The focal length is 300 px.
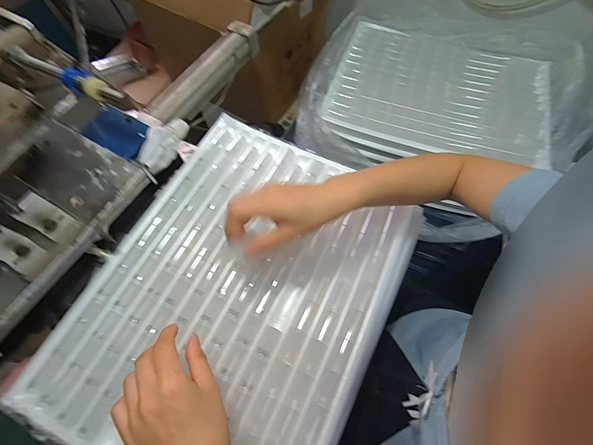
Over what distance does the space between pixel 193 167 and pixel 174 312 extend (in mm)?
211

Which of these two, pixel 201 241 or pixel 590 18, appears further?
pixel 590 18

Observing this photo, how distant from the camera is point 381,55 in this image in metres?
0.70

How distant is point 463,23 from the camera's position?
725 mm

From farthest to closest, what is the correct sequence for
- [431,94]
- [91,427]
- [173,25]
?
1. [173,25]
2. [431,94]
3. [91,427]

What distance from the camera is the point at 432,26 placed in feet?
2.38

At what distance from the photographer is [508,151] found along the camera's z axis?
59.5 centimetres

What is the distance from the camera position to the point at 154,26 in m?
0.87

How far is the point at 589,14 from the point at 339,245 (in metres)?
0.88

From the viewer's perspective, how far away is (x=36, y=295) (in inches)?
13.24

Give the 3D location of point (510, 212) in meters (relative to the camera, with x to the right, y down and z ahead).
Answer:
(0.201, -0.009, 0.284)

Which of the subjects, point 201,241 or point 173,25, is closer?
point 201,241

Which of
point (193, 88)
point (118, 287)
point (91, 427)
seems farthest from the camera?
point (193, 88)

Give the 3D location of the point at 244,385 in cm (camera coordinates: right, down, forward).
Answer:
(-5.8, 18.0, 33.5)

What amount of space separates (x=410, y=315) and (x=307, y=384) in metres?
0.23

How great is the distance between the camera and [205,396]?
0.25 metres

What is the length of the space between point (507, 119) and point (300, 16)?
1.935 feet

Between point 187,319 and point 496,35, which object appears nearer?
point 187,319

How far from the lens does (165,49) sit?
941 mm

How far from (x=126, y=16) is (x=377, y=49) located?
107.0 cm

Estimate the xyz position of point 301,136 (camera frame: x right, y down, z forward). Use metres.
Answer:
(0.012, -0.193, 0.679)

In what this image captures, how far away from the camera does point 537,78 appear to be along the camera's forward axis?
684 mm

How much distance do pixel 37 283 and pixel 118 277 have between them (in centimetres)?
8.0
